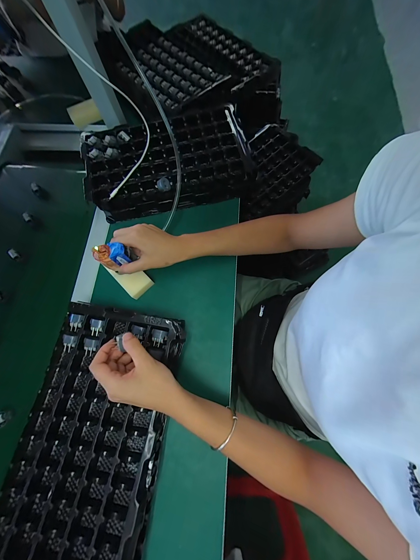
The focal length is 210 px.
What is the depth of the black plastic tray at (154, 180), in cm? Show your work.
Edge pixels: (84, 183), (247, 148)
Physical size ≈ 38.8 cm
Size in the image = √((247 − 84)² + (183 − 148)²) = 167 px
Distance from the camera = focal length × physical size ÷ size in the image = 210 × 38.8 ÷ 167 = 48.8 cm
